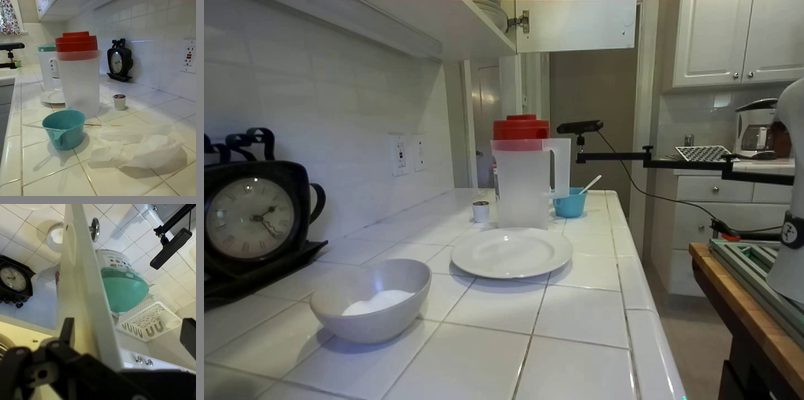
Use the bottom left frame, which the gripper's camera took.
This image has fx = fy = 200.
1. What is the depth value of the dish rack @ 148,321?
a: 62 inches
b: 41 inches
a
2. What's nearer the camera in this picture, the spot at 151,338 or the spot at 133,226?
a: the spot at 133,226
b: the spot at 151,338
a
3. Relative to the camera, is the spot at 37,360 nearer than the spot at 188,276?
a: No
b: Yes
b
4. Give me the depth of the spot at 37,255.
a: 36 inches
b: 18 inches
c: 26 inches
a
